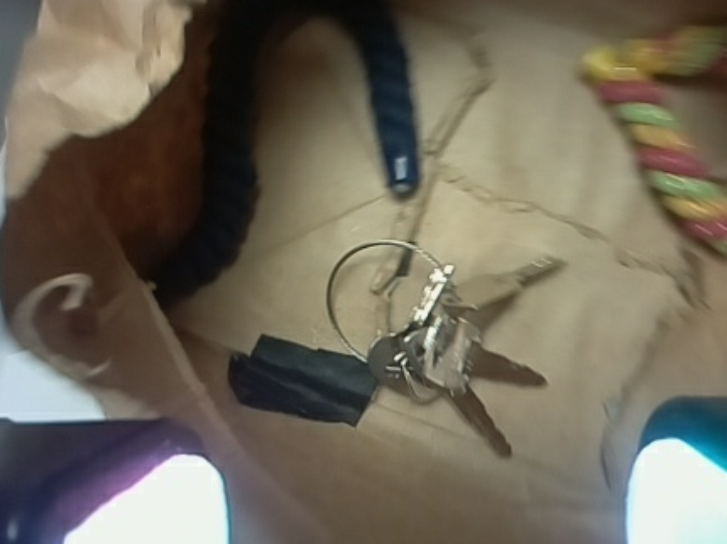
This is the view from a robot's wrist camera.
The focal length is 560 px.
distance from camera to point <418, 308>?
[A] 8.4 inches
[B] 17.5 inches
[A] 8.4 inches
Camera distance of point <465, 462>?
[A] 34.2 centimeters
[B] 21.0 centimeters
[B] 21.0 centimeters
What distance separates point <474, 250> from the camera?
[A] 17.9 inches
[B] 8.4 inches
[B] 8.4 inches
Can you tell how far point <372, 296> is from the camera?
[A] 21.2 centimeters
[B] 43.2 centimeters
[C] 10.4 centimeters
[A] 21.2 centimeters
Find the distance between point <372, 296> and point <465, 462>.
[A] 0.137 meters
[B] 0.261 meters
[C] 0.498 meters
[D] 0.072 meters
[D] 0.072 meters
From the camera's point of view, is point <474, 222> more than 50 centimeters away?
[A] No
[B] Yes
[A] No
